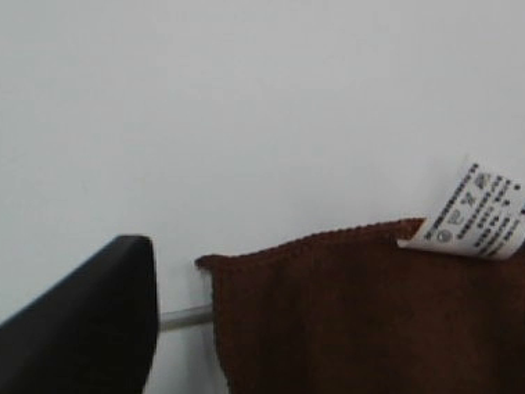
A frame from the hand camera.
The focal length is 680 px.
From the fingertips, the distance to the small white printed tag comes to 3.1 in.
